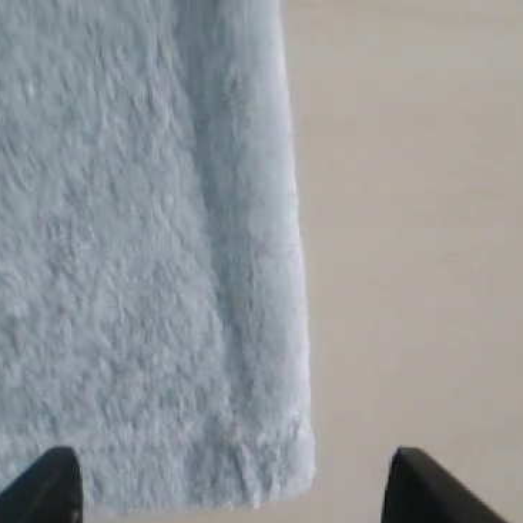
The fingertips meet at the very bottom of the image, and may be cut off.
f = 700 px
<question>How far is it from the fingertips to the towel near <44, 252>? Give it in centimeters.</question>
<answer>8.1 cm.</answer>
